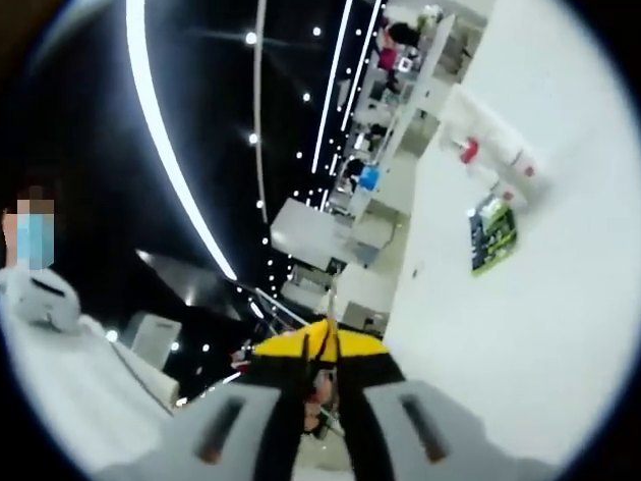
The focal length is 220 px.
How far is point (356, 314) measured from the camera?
2087mm

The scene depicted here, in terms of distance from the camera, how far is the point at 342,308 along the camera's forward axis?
2092 mm

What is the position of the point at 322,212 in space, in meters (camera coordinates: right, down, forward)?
(0.036, -0.659, 4.992)

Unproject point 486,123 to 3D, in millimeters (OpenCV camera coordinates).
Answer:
(206, -143, 173)

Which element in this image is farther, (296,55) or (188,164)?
(296,55)

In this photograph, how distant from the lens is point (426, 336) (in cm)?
35.7

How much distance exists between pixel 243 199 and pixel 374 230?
248.5cm

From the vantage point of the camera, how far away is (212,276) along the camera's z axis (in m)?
0.62

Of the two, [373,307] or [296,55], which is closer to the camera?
[373,307]

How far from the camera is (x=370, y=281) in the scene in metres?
2.18

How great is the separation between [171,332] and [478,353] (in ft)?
11.23

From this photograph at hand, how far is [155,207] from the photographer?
1.90 m

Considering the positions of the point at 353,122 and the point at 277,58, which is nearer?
the point at 277,58

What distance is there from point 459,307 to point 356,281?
1901 mm

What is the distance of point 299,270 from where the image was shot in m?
5.30

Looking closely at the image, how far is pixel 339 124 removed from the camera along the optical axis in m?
4.97

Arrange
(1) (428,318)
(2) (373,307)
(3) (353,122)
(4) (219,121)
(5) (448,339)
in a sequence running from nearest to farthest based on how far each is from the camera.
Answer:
(5) (448,339) < (1) (428,318) < (2) (373,307) < (4) (219,121) < (3) (353,122)

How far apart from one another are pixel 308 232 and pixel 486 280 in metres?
4.66

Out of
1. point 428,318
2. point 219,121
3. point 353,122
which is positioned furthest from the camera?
point 353,122

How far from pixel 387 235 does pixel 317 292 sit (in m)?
2.37

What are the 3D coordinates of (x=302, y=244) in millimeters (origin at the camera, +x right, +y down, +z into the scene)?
(-405, 81, 4846)

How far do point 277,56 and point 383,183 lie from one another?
8.583ft

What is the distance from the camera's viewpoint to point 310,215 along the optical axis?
5.00 meters
